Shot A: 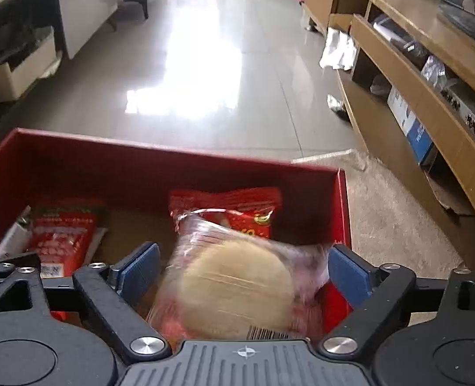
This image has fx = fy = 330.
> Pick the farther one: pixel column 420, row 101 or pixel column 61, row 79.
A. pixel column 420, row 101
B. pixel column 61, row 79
B
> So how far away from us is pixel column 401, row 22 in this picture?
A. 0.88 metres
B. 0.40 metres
B
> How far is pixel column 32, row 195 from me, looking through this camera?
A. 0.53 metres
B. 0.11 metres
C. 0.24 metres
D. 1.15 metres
C
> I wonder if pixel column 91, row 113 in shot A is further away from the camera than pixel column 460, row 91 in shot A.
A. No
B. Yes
B
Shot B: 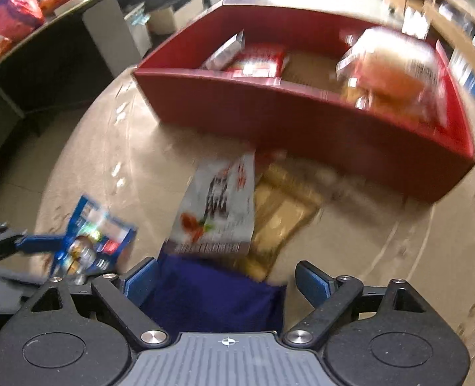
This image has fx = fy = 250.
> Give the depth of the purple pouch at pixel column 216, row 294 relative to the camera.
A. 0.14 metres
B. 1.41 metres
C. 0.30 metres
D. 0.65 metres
A
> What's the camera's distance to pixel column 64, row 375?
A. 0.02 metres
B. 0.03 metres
B
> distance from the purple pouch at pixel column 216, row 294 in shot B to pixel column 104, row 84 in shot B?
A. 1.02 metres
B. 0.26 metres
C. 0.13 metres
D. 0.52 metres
D
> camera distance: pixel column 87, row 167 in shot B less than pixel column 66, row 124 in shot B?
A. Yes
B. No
A
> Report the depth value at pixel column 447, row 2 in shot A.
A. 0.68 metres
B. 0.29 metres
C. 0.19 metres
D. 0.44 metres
A
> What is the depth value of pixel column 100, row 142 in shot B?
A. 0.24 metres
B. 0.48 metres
A
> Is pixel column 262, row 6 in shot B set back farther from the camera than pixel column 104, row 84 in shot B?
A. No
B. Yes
A
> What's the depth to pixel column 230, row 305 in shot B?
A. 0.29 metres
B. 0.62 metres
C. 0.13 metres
C
